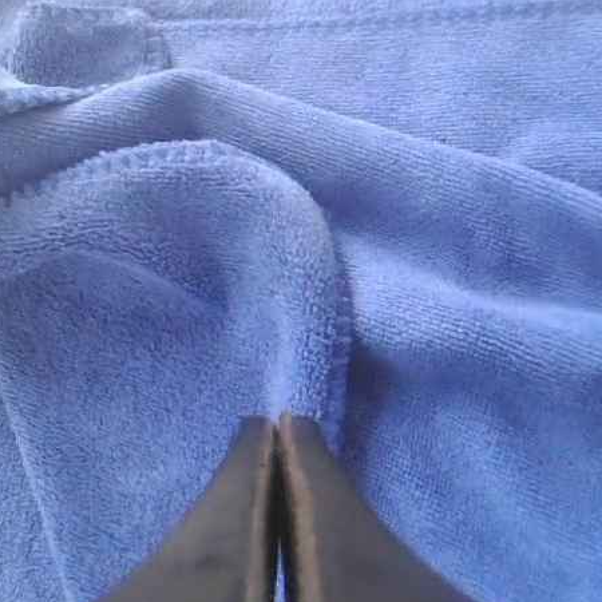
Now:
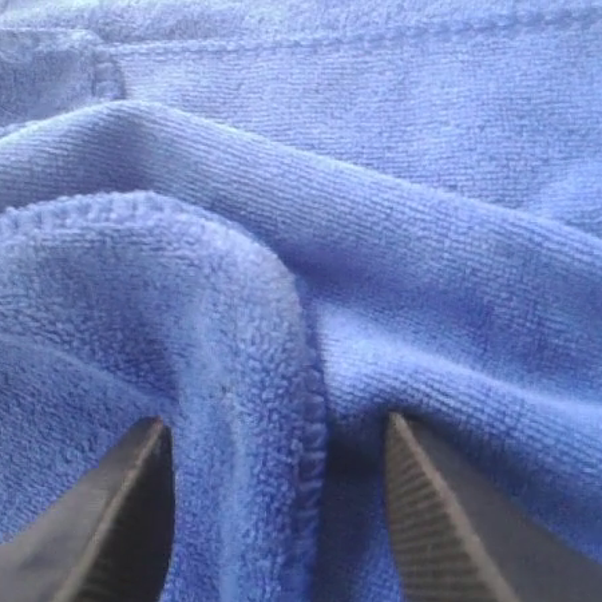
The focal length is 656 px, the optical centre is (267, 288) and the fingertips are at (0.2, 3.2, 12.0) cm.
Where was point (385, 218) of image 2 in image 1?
[394, 163]
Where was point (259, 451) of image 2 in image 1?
[302, 335]
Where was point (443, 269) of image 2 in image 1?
[437, 202]
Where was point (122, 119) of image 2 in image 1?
[181, 84]
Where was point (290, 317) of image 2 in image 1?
[324, 237]
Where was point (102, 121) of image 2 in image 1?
[167, 84]
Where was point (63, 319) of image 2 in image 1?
[145, 239]
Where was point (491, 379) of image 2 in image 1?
[472, 288]
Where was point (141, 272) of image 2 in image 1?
[206, 203]
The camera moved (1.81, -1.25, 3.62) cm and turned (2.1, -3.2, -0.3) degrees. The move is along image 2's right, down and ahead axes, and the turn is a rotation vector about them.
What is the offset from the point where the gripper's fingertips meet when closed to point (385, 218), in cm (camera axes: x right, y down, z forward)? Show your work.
Same point in image 1: (394, 163)
Lens distortion: small
Without the rotation = (394, 163) rotated by (-2.1, 3.2, 0.3) degrees = (432, 187)
Disparity in x = 432 - 385 = 47 px
Pixels from centre = 432 - 267 = 165 px
Depth = (focal length × move right - pixels from centre × move ahead) / disparity = (656 × 1.81 - 165 × 3.62) / 47 = (1187.36 - 597.3) / 47 = 590.06 / 47 = 12.6 cm
Right of the camera = (x - centre x) × depth / focal length = (385 - 267) × 12.6 / 656 = 2.3 cm
Down from the camera = (y - centre y) × depth / focal length = (218 - 288) × 12.6 / 656 = -1.3 cm
Offset = (right, down, depth) - fingertips = (2.3, -1.3, 12.6) - (0.2, 3.2, 12.0) = (2.1, -4.5, 0.6) cm
Between the fingers? no
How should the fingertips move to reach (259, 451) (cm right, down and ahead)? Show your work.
Same point in image 1: (302, 335)
Lens distortion: small
Without the rotation = (302, 335) rotated by (-2.1, 3.2, 0.3) degrees = (339, 360)
Disparity in y = 360 - 451 = -91 px
Pixels from centre = 360 - 288 = 72 px
Depth = (focal length × move down - pixels from centre × move ahead) / disparity = (656 × (-1.25) - 72 × 3.62) / (-91) = (-820 - 260.64) / (-91) = -1080.64 / (-91) = 11.9 cm
Right of the camera = (x - centre x) × depth / focal length = (259 - 267) × 11.9 / 656 = -0.1 cm
Down from the camera = (y - centre y) × depth / focal length = (451 - 288) × 11.9 / 656 = 3.0 cm
Offset = (right, down, depth) - fingertips = (-0.1, 3.0, 11.9) - (0.2, 3.2, 12.0) = (-0.3, -0.2, -0.1) cm
Between the fingers? yes
